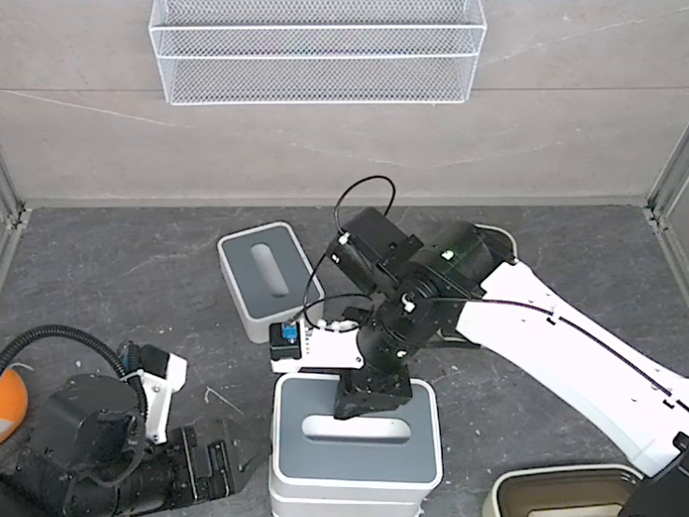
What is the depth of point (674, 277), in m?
1.153
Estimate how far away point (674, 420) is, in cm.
47.2
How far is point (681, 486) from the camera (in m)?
0.452
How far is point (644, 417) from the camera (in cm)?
47.5
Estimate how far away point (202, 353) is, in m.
1.035
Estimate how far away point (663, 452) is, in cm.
46.8
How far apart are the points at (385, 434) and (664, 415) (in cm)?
37.8
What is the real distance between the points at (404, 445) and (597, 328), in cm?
29.0
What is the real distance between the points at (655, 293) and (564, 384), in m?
0.714
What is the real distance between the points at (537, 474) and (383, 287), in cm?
42.1
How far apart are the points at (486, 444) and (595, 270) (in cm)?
39.2
